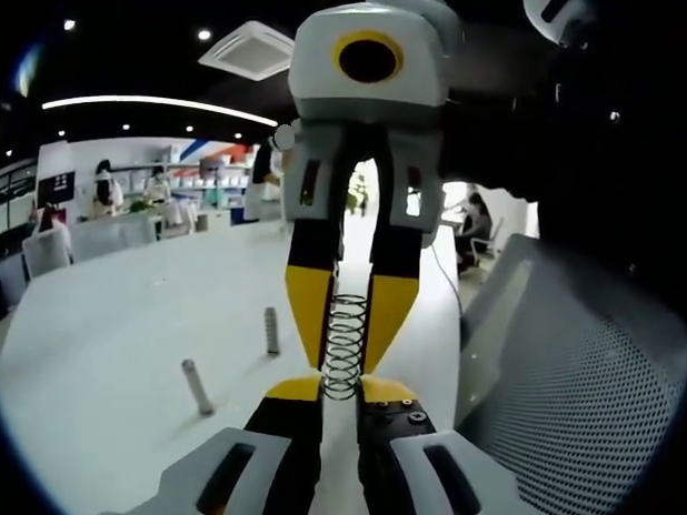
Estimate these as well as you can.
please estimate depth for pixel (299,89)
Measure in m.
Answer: About 0.091 m.
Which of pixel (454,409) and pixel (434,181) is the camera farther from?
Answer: Pixel (454,409).
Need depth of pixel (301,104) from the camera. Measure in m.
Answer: About 0.102 m.
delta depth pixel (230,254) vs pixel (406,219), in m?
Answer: About 0.572 m.
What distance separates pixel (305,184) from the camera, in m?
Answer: About 0.108 m.
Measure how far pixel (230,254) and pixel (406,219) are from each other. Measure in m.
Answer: About 0.688 m.
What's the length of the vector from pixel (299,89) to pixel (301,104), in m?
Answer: About 0.012 m.
